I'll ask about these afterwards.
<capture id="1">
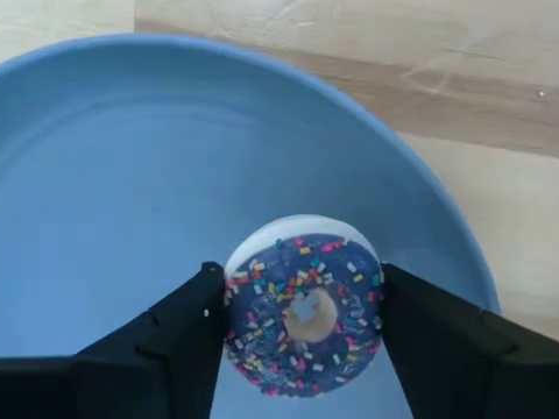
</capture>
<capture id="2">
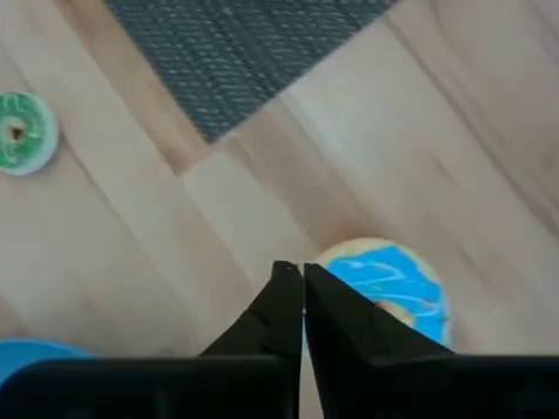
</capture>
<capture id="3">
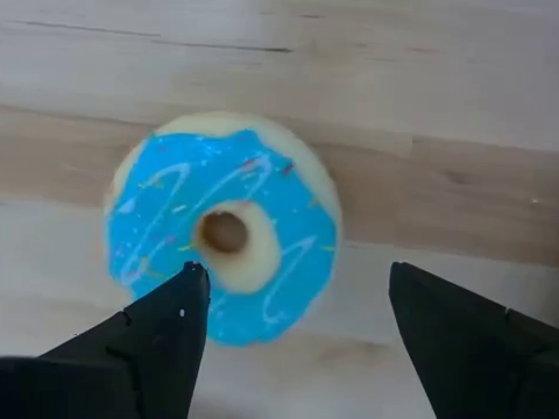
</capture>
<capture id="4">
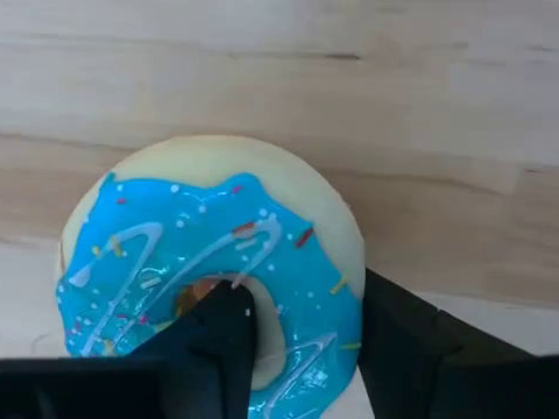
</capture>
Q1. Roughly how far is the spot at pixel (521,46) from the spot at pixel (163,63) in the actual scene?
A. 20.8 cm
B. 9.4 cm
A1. B.

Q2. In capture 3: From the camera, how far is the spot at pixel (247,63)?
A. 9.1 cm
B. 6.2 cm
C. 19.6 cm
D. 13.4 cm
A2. D.

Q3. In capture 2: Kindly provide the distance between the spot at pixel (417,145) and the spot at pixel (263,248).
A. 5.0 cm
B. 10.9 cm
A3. B.

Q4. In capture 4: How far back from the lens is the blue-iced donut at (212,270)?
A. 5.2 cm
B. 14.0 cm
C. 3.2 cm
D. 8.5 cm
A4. D.

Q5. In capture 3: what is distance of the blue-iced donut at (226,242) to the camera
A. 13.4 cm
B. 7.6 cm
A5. A.

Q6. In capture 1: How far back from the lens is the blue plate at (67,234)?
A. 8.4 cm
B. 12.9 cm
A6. B.

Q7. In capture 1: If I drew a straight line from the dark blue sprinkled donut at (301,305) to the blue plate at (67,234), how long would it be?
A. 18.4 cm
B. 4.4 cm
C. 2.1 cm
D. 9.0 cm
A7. D.

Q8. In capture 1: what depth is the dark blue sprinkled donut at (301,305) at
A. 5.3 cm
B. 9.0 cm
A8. B.

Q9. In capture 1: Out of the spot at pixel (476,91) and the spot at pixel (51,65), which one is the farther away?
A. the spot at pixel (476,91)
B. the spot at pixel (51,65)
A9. A.

